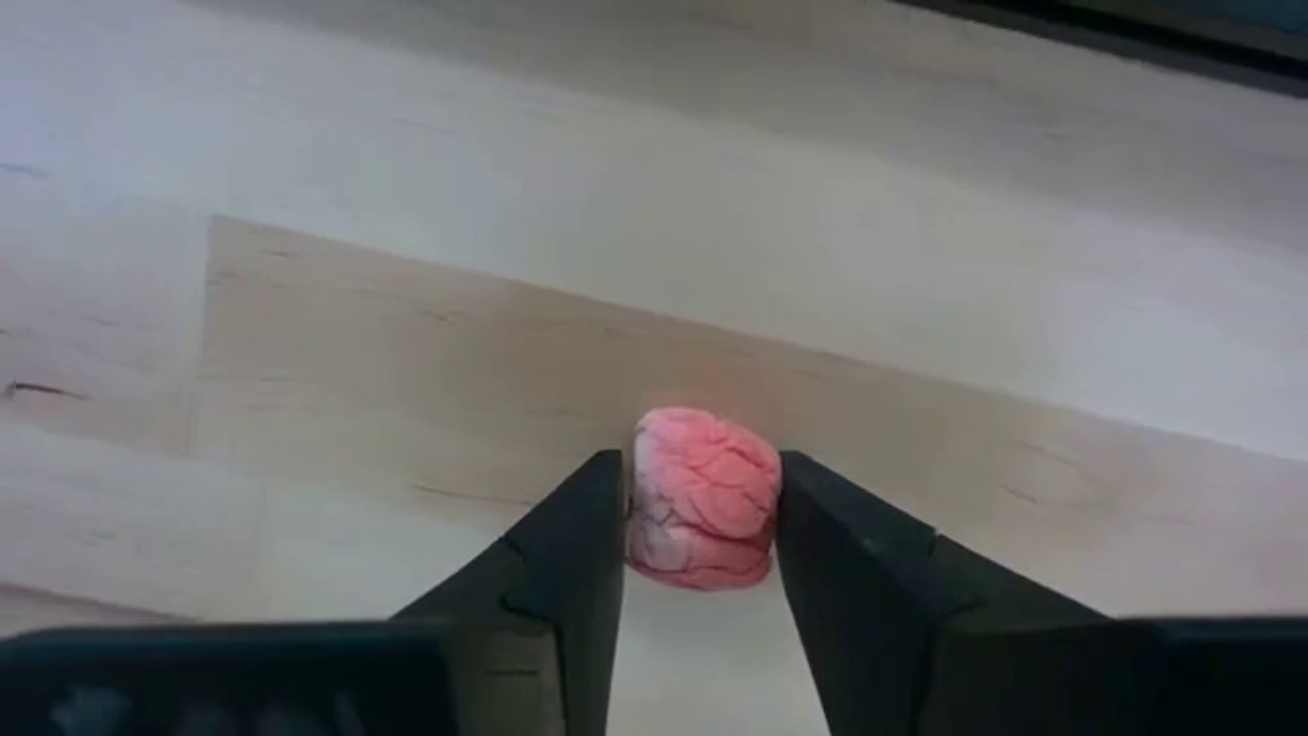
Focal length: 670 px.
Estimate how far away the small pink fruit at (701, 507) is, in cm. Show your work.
Actual size ≈ 2.5 cm
Opposite edges: (694, 587), (711, 414)
Apparent size = √((711 − 694)² + (587 − 414)²) = 174 px
Depth = focal length × actual size ÷ apparent size = 670 × 2.5 ÷ 174 = 9.6 cm
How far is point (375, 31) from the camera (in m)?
0.099
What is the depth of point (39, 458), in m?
0.117
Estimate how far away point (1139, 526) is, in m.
0.111
